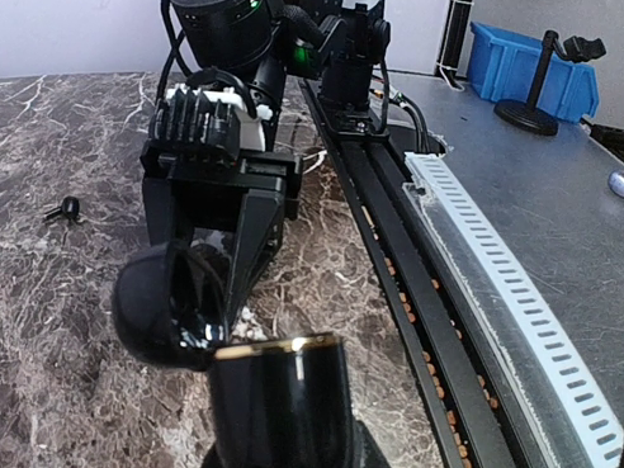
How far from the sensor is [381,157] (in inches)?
17.82

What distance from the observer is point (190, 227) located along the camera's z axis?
10.52 inches

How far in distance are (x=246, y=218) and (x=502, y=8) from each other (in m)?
0.942

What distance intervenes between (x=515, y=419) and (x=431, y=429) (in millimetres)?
54

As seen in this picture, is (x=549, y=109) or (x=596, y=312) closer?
(x=596, y=312)

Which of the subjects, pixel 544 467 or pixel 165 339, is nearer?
pixel 165 339

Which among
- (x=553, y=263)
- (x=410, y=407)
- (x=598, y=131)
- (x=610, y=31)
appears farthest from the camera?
(x=610, y=31)

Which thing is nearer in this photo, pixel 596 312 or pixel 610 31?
pixel 596 312

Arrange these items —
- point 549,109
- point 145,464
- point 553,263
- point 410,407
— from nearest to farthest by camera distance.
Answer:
point 145,464, point 410,407, point 553,263, point 549,109

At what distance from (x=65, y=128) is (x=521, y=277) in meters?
0.483

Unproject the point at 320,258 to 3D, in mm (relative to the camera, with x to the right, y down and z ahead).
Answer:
(6, 17, 311)

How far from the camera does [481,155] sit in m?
0.492

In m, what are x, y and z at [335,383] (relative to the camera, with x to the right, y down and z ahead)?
(0.004, 0.022, 0.062)

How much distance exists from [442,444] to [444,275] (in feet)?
0.452

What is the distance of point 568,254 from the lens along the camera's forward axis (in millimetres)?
350

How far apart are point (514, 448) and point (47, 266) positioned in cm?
31.5

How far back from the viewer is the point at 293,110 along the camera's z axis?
52.8 centimetres

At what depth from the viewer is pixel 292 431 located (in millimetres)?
57

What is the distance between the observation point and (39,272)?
25.7 centimetres

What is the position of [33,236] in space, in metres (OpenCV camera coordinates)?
(-0.209, 0.004, 0.282)

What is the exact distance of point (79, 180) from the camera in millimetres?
348

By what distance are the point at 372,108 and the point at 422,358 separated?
1.254ft

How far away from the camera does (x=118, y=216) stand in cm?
31.8
